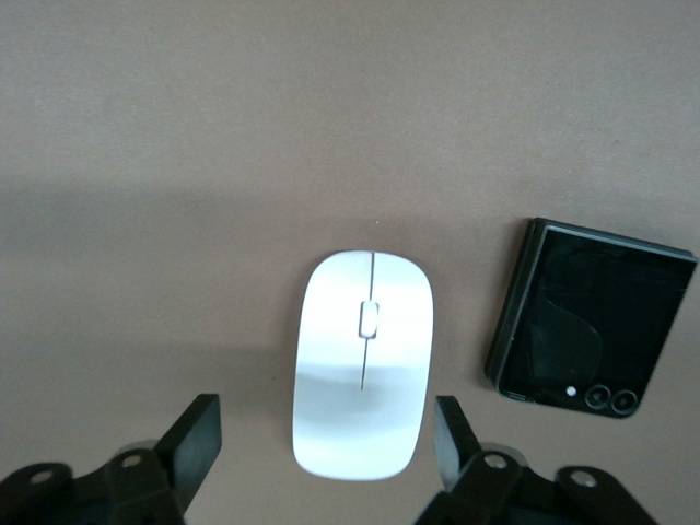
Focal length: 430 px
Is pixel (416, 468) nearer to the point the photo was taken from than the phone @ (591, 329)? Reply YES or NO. NO
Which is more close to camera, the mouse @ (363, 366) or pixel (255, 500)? the mouse @ (363, 366)
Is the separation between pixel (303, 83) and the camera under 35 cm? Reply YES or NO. YES
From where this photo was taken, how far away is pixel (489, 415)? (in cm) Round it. 21 cm
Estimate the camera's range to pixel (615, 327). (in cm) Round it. 18 cm
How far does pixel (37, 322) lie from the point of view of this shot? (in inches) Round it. 8 in
